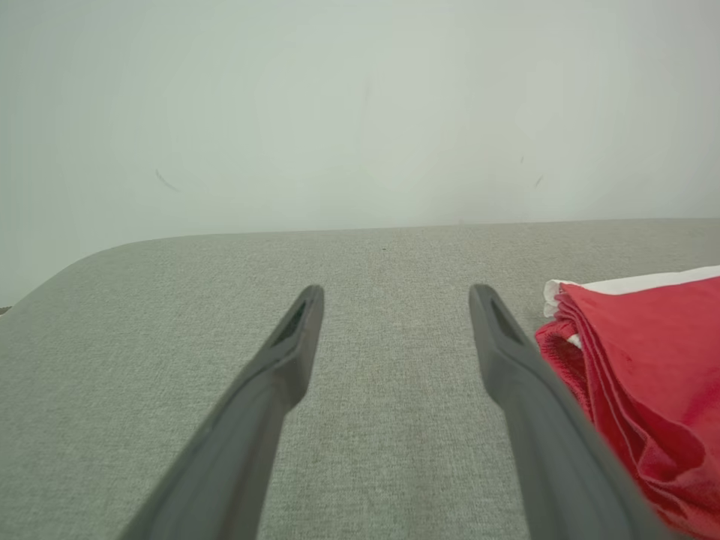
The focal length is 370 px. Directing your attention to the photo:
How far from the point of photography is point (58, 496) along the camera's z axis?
0.623 feet

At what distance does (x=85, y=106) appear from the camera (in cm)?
49.5

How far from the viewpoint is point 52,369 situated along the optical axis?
0.882 feet

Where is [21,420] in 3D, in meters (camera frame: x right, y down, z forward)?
(-0.206, 0.092, 0.233)

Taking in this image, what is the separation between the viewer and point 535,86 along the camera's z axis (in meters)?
0.460

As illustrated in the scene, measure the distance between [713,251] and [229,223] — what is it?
0.604 metres

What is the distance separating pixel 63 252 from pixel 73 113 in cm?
22.6

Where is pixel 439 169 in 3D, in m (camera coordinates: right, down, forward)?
(0.115, -0.145, 0.520)

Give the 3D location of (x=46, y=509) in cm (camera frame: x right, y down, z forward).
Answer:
(-15.3, 11.7, 18.5)

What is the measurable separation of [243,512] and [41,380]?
28.1 centimetres

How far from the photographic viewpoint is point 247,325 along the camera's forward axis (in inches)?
11.11

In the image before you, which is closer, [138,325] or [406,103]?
[138,325]

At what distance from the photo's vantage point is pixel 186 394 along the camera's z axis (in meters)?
0.235

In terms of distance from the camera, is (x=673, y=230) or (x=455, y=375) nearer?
(x=455, y=375)

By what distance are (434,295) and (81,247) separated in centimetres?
58.6

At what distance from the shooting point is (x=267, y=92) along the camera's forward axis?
478 mm

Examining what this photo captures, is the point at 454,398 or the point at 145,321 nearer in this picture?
the point at 454,398

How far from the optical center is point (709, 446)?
0.121m

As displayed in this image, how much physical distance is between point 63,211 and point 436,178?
0.559m

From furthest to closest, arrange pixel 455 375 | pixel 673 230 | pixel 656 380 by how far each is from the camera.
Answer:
1. pixel 673 230
2. pixel 455 375
3. pixel 656 380

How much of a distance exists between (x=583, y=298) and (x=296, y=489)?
0.182 m

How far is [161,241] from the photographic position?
1.432ft

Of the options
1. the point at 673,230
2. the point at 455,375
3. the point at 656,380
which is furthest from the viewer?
the point at 673,230
